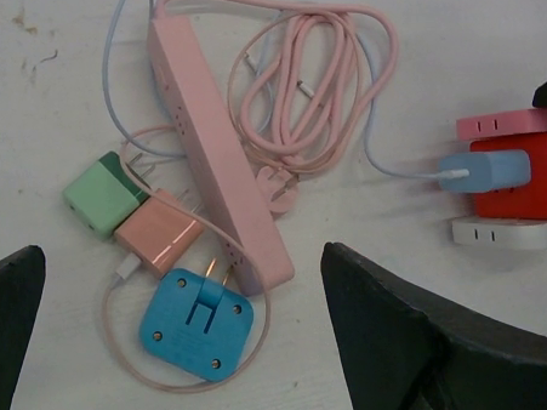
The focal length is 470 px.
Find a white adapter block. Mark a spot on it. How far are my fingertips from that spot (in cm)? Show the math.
Where the fingertips would meet: pixel (184, 250), depth ≈ 14.8 cm
White adapter block: pixel (506, 234), depth ≈ 32.2 cm
Forward = object depth - fingertip depth = 32.2 - 14.8 = 17.4 cm
Right of the fingertips ≈ 21.2 cm
Down from the fingertips ≈ 1.8 cm
Straight-line distance = √(forward² + right² + down²) = √(17.4² + 21.2² + 1.8²) = 27.5 cm
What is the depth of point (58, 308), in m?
0.295
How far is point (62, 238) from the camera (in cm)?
31.1
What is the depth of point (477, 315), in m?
0.087
